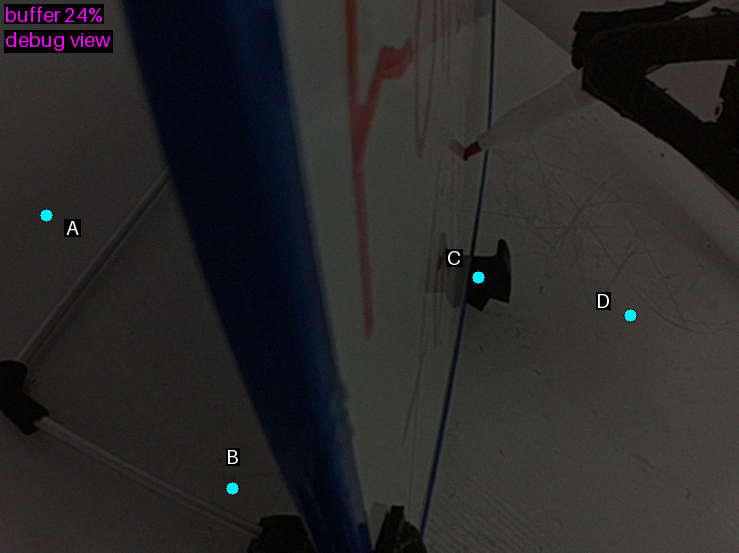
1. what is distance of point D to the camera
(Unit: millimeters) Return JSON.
{"result_mm": 351}
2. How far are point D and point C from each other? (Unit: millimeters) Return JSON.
{"result_mm": 143}
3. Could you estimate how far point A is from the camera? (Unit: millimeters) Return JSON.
{"result_mm": 210}
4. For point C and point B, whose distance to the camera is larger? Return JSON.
{"result": "point C"}
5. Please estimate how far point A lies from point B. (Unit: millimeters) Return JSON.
{"result_mm": 133}
